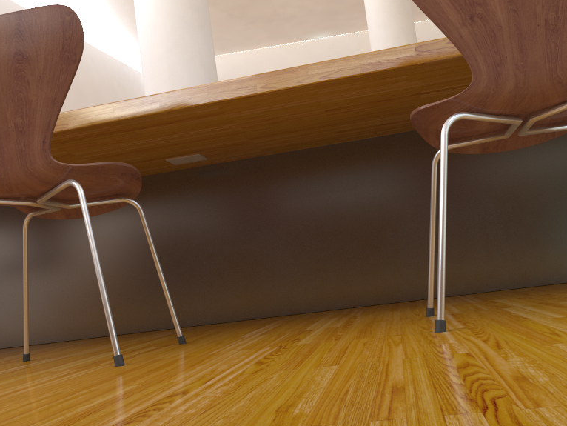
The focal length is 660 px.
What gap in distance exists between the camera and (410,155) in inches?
87.0

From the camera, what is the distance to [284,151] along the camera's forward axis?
7.45 feet

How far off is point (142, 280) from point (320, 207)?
2.26 ft

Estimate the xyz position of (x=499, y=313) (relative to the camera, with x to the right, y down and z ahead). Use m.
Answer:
(0.42, 0.19, 1.28)

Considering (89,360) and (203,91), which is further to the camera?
(203,91)

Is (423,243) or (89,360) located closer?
(89,360)

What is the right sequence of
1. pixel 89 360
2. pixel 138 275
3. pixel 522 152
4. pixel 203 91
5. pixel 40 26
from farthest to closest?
pixel 138 275 > pixel 522 152 > pixel 203 91 > pixel 89 360 > pixel 40 26

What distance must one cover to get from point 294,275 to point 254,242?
0.59 feet

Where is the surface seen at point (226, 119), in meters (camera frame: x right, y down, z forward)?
(-0.15, -0.25, 1.75)

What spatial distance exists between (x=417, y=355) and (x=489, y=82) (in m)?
0.53

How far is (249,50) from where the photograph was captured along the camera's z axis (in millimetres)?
8168

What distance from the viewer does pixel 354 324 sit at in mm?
1451

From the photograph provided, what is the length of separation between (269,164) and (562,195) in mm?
950

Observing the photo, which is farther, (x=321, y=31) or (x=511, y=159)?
(x=321, y=31)

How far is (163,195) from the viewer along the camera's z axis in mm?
2343

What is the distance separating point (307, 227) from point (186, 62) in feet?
5.68

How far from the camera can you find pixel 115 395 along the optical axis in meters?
0.78

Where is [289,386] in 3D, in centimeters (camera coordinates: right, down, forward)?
(1, 19, 70)

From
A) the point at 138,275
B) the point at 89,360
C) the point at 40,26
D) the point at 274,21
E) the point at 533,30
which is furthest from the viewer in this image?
the point at 274,21

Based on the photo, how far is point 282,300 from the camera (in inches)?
88.1

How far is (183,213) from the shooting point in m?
2.32

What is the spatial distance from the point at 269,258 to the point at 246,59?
627 centimetres

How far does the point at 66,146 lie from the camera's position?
179 centimetres
